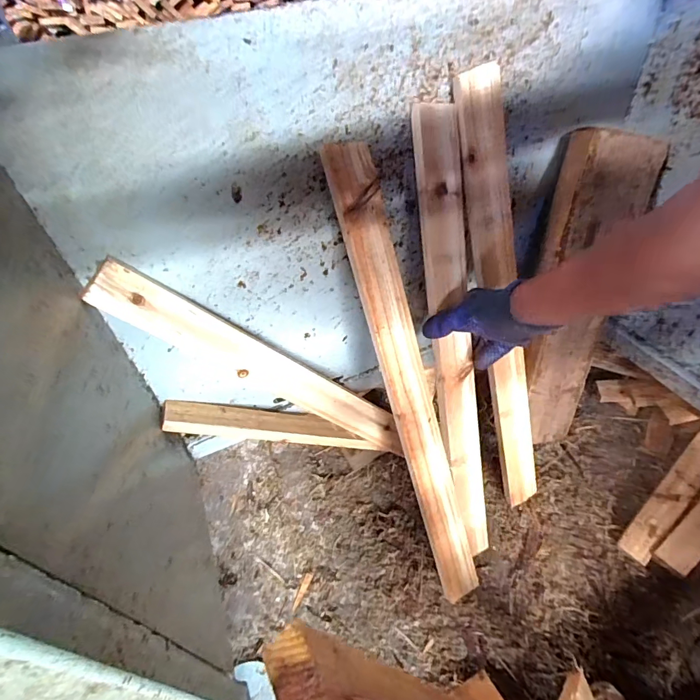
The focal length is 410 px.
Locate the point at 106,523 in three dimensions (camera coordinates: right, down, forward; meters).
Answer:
(-0.177, 0.126, 0.298)

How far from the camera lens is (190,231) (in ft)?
1.441

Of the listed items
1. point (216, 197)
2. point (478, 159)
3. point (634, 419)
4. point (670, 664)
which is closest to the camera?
point (216, 197)

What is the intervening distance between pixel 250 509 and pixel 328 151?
58.9cm

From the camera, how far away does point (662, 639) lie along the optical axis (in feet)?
1.787

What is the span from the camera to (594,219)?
56.5 cm

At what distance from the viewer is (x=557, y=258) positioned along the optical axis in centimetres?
59.1

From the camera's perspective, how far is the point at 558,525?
2.148ft

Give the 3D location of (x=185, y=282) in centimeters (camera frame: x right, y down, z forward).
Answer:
(-18.8, -7.7, 46.9)

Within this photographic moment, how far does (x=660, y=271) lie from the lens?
0.943 ft

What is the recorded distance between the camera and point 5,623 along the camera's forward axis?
0.575ft

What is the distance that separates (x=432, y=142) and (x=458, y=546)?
522 mm

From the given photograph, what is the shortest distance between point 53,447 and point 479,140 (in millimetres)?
497

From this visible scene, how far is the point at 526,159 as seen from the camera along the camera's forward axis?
0.567 meters

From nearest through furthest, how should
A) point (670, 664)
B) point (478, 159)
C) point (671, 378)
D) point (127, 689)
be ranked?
point (127, 689) → point (478, 159) → point (670, 664) → point (671, 378)

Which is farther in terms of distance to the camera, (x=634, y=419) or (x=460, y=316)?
(x=634, y=419)

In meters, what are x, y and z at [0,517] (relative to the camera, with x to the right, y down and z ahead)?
(-0.168, 0.081, 0.197)

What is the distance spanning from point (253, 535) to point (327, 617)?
176 mm

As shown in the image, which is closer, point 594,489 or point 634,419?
point 594,489

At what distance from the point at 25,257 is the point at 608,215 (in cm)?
67.1

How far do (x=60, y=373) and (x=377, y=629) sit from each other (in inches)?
21.22

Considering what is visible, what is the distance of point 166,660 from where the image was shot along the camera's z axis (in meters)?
0.305

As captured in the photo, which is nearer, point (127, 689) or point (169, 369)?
point (127, 689)
